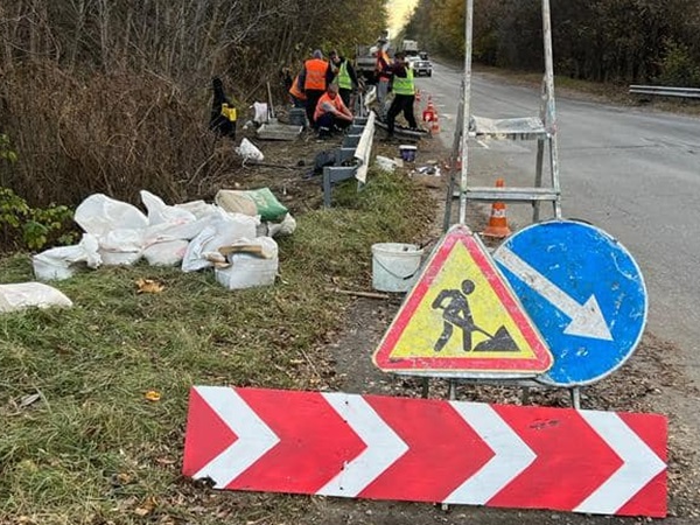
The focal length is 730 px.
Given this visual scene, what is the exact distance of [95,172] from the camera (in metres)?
8.07

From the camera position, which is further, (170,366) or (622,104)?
(622,104)

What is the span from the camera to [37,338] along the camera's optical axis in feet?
13.9

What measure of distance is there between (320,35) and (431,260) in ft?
94.9

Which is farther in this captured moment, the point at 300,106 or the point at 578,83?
the point at 578,83

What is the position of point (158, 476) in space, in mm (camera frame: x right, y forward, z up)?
(-828, 3181, -924)

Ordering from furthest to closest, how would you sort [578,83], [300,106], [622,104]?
[578,83] > [622,104] > [300,106]

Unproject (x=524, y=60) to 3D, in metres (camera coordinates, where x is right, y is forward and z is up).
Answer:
(14.45, 60.72, 16.77)

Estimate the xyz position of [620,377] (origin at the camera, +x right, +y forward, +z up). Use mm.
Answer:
(1714, 4645, -729)

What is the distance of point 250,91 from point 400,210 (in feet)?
50.7

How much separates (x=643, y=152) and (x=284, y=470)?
12.9 meters

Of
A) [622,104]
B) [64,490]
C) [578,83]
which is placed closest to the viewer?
[64,490]

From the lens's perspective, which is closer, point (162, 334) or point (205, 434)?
point (205, 434)

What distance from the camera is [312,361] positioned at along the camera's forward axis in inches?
181

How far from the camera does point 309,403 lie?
3.21 m

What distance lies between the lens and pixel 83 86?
8229mm

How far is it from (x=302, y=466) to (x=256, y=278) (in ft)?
8.13

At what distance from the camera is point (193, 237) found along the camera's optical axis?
243 inches

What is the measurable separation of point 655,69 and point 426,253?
109ft

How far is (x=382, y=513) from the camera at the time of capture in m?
3.16

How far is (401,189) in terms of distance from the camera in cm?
952

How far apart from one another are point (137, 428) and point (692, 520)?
2.53 metres

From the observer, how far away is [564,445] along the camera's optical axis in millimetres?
3177
